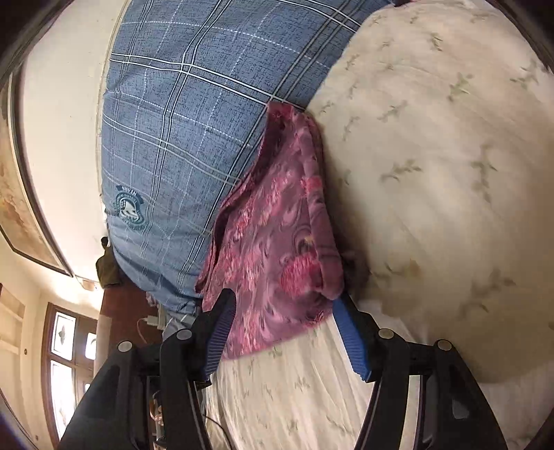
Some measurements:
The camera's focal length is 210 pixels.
how much deeper in the frame is point x=292, y=362 than point x=435, y=327 3.4 inches
